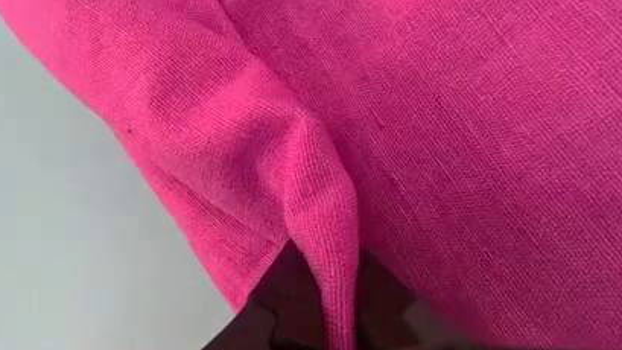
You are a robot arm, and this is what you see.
quick q: the point at x=304, y=203 farther from cam than the point at x=140, y=262?
A: Yes B: No
Answer:
B
Tell me the distance from the viewpoint to the point at x=143, y=128.
A: 11.8cm B: 6.4cm C: 21.9cm
Answer:
A
the depth at the point at x=146, y=102?
A: 17.8cm B: 11.7cm
Answer:
B
Can you measure the point at x=193, y=210 to the point at x=146, y=102?
A: 8.8cm B: 6.1cm C: 4.2cm D: 3.0cm
Answer:
D
Is the point at x=382, y=321 nearer the camera than the point at x=193, y=210, or is it the reverse?
A: the point at x=382, y=321 B: the point at x=193, y=210
Answer:
A
Work out how far the point at x=254, y=210 is from the camera's viewpoint.
A: 11.5cm B: 20.9cm
Answer:
A
How far is it from the point at x=382, y=321 over to the point at x=254, y=210?
A: 5.3cm B: 1.1cm C: 2.4cm D: 11.6cm
Answer:
A
For the log: distance between the point at x=143, y=128 and the point at x=140, y=262?
A: 4.6cm B: 2.9cm
Answer:
A
